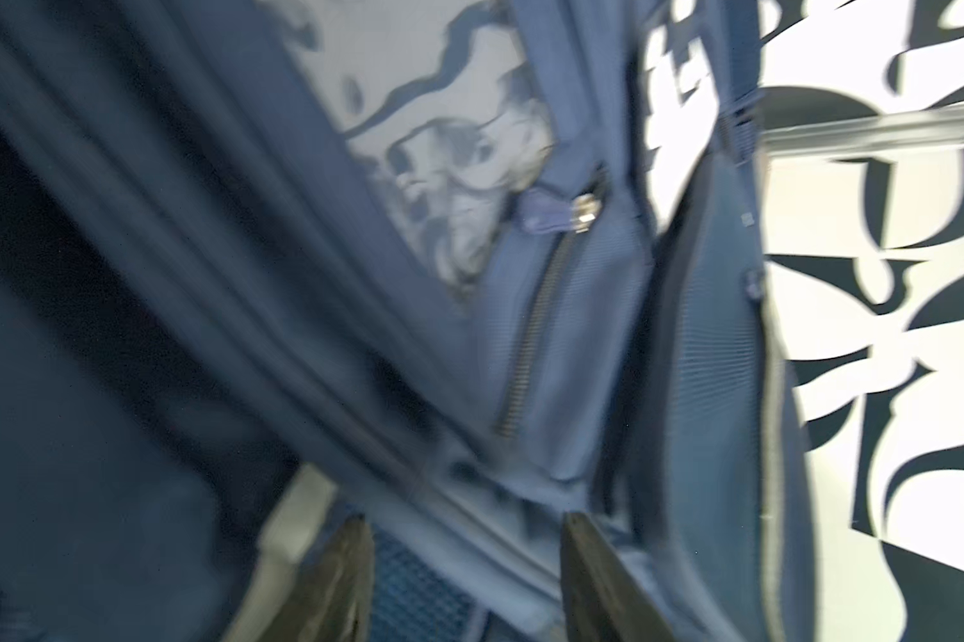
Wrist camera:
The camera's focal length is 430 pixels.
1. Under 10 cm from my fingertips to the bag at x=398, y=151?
yep
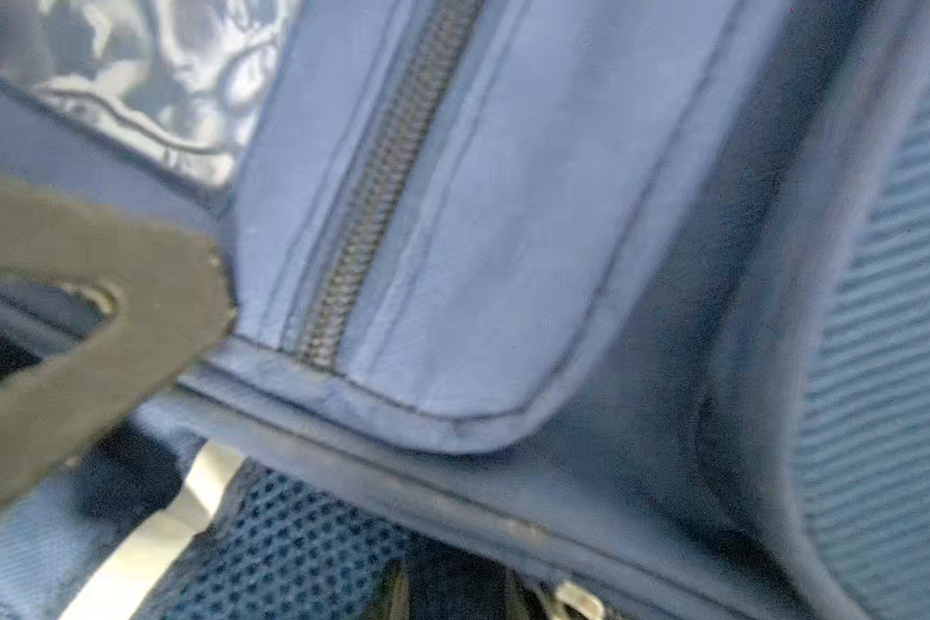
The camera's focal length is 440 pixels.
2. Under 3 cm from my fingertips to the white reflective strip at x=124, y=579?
nope
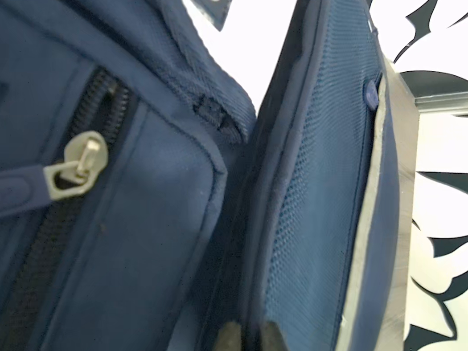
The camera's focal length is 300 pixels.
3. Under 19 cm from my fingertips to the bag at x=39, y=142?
yep
